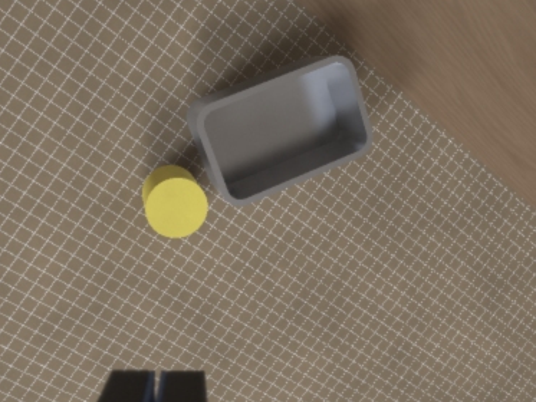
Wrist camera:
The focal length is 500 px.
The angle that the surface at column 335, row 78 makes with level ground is 90 degrees.
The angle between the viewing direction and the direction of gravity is 23 degrees.
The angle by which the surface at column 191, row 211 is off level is 0 degrees.
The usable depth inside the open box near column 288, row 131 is 0.041 m.
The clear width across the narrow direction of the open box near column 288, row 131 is 0.059 m.
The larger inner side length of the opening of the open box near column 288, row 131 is 0.098 m.
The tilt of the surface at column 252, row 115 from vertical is 90 degrees.
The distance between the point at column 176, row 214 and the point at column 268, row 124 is 0.094 m.
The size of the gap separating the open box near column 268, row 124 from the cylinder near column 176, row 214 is 0.009 m.
